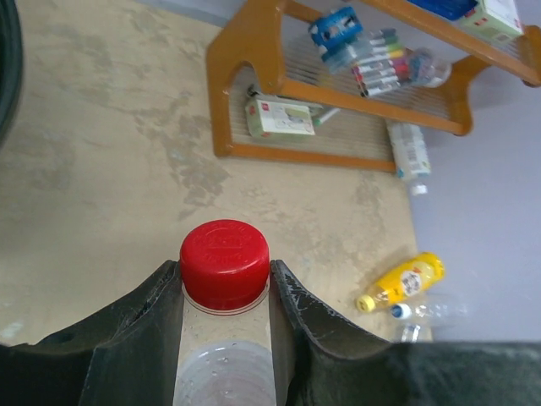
Coming at the red cap seen at (224,261) from the same side as the yellow bottle seen at (418,272): is that the left or right in the camera image?
right
If this scene were split into depth-ordered layers for compositing, would the layer for the yellow cap seen at (366,304) sit above the layer for the red cap seen at (224,261)?
no
With the red cap seen at (224,261) in the right hand and the yellow bottle seen at (418,272) in the left, each pinched across its width, which hand has the smaller gap between its fingers, right arm or left arm?
right arm
If air were blown at the yellow cap seen at (366,304) from the outside inward toward the photo's middle, which way would the yellow cap seen at (366,304) be pushed, right or left?
left
To centre the yellow bottle seen at (418,272), which direction would be counterproductive to pan, right or left?
left
Would a sleeve tailored to the red cap seen at (224,261) be too loose on the yellow bottle seen at (418,272)?
no
